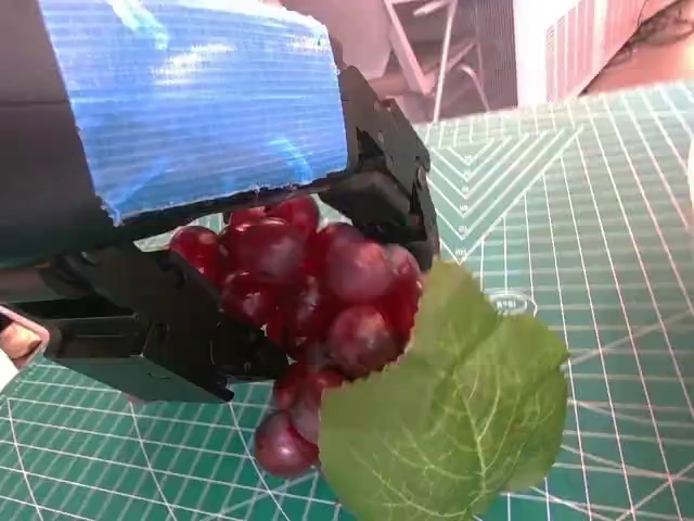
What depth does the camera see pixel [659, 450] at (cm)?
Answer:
Estimated at 11.3 cm.
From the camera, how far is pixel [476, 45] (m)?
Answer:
1.489 m, roughly.
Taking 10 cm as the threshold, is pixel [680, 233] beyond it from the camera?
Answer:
Yes.
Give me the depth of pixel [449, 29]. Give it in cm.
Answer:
Somewhere near 142.5 cm.
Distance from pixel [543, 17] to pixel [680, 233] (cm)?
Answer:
Around 165.0 cm.
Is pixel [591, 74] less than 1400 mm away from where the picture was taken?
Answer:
No.
